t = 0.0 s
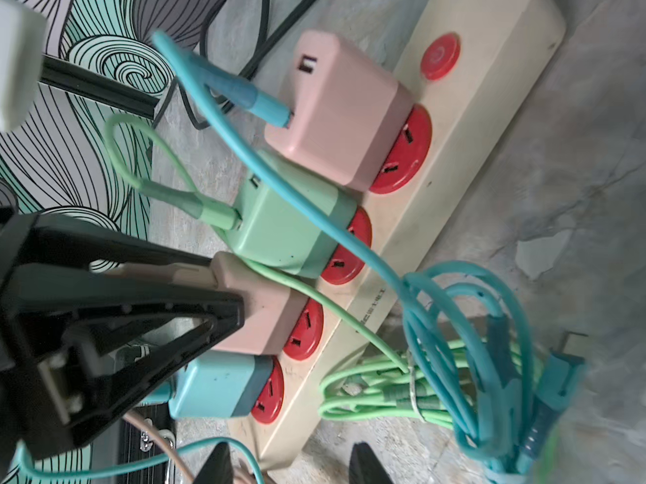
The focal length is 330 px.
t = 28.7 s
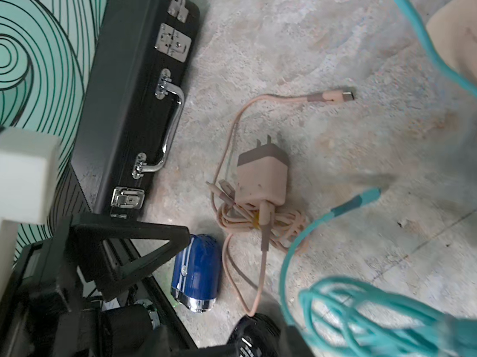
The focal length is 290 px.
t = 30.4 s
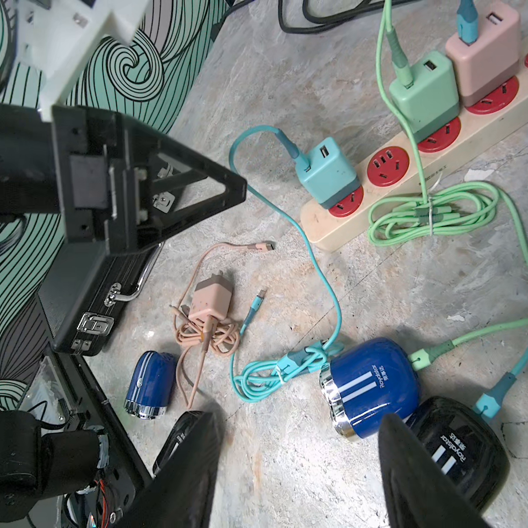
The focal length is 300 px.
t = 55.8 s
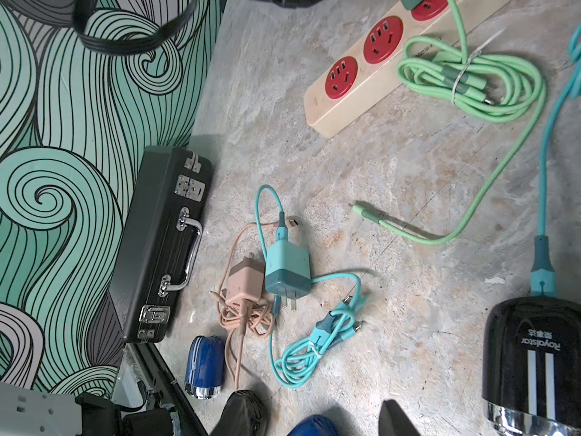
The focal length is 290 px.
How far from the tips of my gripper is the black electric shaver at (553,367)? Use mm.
about 127 mm

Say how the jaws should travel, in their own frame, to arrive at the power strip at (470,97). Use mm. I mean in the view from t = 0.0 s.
65 mm to the right; 87 mm up; 72 mm forward

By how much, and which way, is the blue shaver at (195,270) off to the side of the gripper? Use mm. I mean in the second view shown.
27 mm to the left

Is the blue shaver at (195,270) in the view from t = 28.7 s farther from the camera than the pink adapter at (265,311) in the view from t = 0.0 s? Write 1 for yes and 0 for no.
1

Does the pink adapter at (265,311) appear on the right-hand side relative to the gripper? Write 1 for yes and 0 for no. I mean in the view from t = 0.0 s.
0

